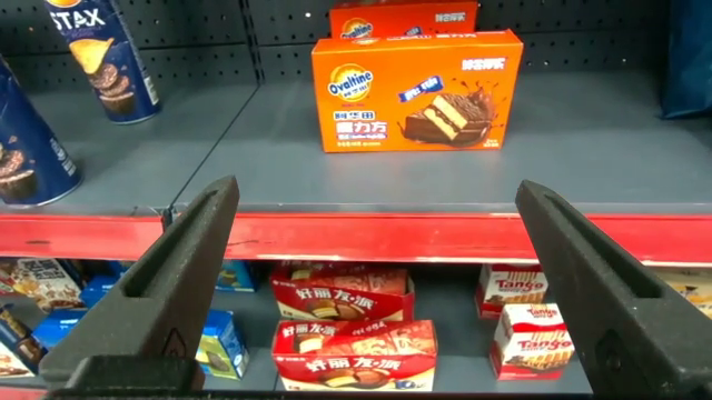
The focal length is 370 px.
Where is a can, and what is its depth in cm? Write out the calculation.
Position in the image: (87, 20)
Edges: (81, 67), (133, 41)
Size in the image = √((133 − 81)² + (67 − 41)²) = 58 px
Actual size ≈ 6.6 cm
Distance from the camera = focal length × actual size ÷ size in the image = 370 × 6.6 ÷ 58 = 42.1 cm
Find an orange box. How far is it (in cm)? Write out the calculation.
Position in the image: (414, 90)
Edges: (316, 98), (513, 88)
Size in the image = √((513 − 316)² + (98 − 88)²) = 197 px
Actual size ≈ 17.6 cm
Distance from the camera = focal length × actual size ÷ size in the image = 370 × 17.6 ÷ 197 = 33.1 cm
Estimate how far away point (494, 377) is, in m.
0.576
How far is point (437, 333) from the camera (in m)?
0.632
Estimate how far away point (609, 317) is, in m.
0.078
